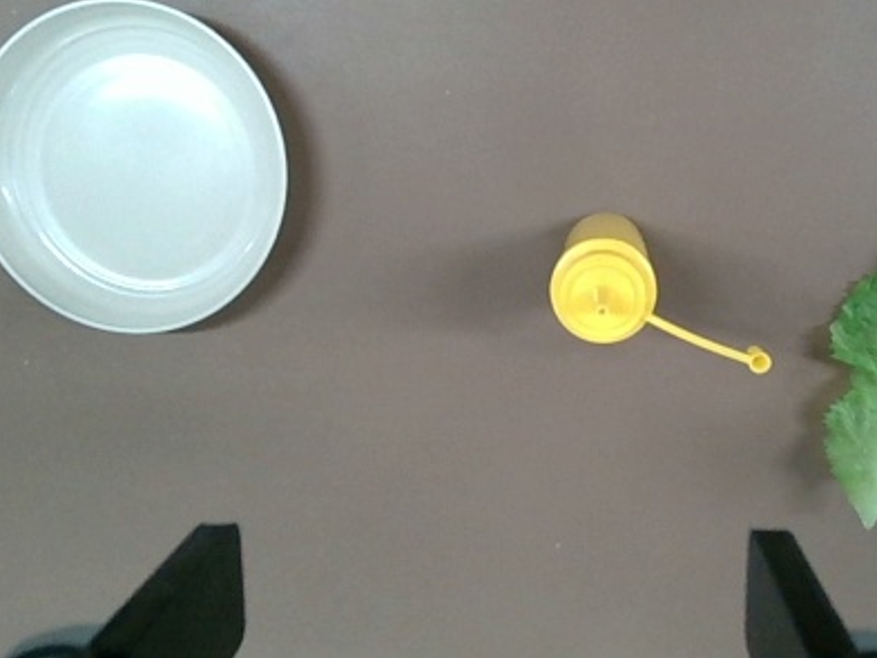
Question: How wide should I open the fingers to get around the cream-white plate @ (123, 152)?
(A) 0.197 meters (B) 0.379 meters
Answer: A

